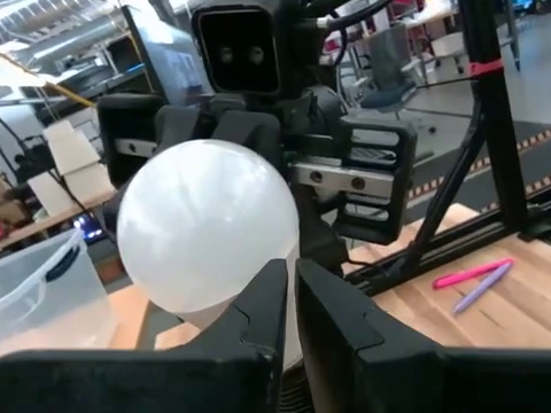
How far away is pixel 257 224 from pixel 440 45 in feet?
20.688

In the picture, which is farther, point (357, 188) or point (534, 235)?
point (534, 235)

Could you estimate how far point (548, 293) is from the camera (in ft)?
1.868

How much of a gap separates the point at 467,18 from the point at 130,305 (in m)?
1.014

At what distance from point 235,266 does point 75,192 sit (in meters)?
2.492

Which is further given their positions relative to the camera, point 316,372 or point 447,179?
point 447,179

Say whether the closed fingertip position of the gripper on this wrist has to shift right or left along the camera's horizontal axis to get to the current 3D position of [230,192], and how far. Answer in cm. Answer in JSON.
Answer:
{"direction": "left", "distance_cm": 2.2}

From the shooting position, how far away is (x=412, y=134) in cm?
17.6

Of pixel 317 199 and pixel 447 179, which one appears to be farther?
pixel 447 179

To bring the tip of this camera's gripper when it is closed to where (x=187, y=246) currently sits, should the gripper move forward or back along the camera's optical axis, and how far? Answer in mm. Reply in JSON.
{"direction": "forward", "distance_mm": 19}

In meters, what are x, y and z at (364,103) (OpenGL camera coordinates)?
(1.021, 1.183, -4.335)

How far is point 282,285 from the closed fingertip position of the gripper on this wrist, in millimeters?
25

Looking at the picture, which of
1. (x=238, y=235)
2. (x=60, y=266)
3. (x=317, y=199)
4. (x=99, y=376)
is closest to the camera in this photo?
(x=99, y=376)

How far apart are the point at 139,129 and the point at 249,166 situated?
0.403ft

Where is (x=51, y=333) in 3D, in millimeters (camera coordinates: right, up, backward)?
(-436, -247, -697)

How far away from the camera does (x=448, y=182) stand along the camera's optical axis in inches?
26.72

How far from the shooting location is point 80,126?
94.22 inches

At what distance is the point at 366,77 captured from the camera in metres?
4.421

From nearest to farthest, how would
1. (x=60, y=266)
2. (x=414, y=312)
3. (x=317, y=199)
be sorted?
(x=317, y=199)
(x=414, y=312)
(x=60, y=266)

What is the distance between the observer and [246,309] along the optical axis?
0.072 meters

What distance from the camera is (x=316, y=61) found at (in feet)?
0.659

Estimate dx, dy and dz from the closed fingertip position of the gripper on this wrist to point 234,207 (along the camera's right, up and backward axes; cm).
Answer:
(-2.0, 2.0, -2.3)

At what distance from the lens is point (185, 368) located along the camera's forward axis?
0.112 feet

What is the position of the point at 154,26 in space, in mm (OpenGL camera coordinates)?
(-326, 483, -987)

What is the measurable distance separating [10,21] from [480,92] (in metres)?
5.748

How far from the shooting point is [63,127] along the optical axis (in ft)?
7.395

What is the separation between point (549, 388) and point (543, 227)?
0.807 m
